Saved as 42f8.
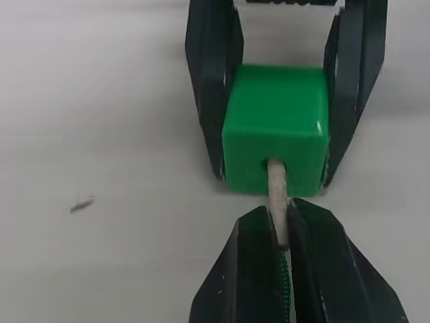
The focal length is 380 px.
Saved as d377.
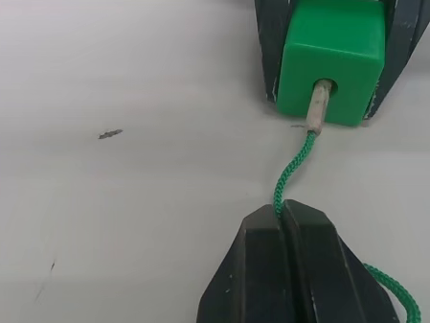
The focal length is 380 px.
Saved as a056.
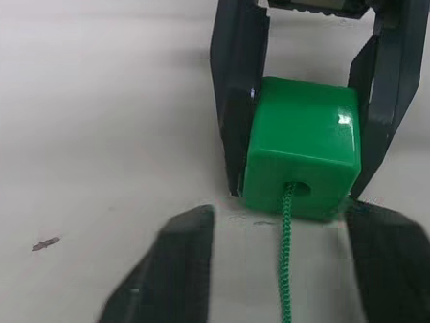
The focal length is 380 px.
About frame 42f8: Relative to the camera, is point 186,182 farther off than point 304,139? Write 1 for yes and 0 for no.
1
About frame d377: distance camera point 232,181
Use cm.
10.8
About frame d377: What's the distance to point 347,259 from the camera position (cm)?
6.7
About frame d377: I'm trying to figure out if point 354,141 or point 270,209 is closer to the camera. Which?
point 270,209
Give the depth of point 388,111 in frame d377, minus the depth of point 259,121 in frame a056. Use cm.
2.4
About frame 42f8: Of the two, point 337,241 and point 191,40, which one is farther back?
point 191,40
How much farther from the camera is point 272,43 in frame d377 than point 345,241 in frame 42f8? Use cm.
4.8
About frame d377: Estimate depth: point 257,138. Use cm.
11.8
